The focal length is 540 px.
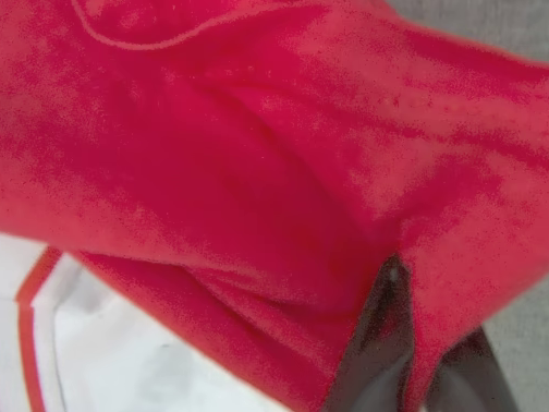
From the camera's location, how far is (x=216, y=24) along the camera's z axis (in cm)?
12.0

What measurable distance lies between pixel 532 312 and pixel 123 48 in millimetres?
126

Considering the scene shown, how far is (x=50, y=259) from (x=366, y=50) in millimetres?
96

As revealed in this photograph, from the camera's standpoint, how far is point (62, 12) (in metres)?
0.137

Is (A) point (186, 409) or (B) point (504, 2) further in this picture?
(A) point (186, 409)

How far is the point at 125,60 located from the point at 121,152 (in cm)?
2.1

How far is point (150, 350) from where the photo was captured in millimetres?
153

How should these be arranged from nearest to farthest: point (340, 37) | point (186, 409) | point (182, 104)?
point (340, 37) → point (182, 104) → point (186, 409)

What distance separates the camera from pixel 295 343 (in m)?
0.125

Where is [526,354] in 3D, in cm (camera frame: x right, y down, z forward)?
(7.5, 4.5, 14.8)

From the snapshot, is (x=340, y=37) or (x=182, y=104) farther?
(x=182, y=104)

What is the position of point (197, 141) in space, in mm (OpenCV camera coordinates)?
(-17, -15, 133)

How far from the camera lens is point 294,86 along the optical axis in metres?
0.122

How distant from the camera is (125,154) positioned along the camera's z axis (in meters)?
0.134

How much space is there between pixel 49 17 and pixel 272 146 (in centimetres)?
5.8

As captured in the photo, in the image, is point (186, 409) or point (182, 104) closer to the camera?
point (182, 104)

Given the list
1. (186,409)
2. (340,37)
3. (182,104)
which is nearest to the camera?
(340,37)

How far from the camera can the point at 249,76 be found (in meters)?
0.126

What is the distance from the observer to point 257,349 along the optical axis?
0.128 metres

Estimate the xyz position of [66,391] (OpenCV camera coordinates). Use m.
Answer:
(-0.057, 0.053, 0.165)

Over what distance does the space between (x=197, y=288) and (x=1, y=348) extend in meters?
0.065

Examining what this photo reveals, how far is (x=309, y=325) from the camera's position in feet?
0.414

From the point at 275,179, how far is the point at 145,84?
0.037m
